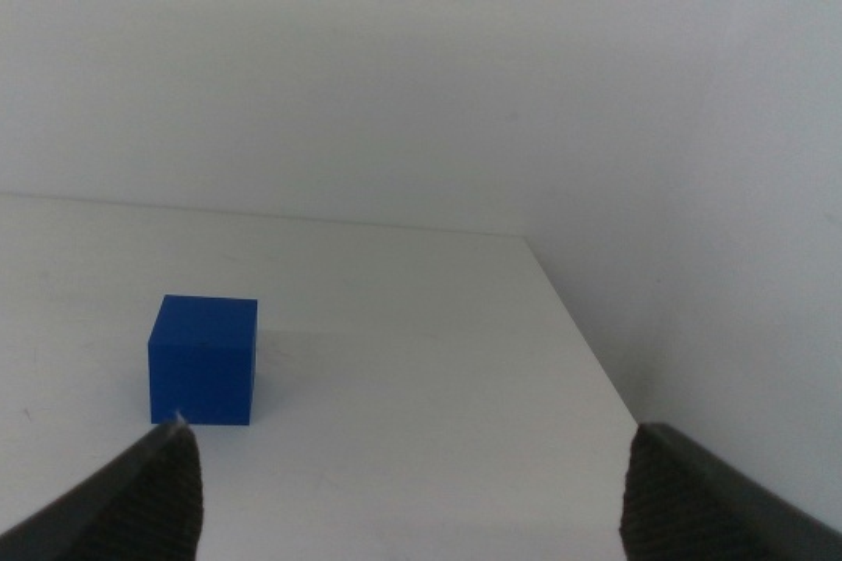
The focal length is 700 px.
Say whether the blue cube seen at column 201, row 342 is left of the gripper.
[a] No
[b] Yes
b
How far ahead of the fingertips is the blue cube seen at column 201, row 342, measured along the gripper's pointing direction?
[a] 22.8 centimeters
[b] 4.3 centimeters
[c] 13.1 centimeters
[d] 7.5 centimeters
a
